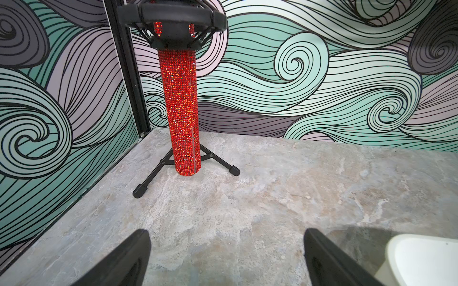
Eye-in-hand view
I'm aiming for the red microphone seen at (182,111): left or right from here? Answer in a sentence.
To grasp the red microphone seen at (182,111), the jaws have to slide left.
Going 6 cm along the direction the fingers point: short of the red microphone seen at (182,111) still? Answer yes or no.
yes
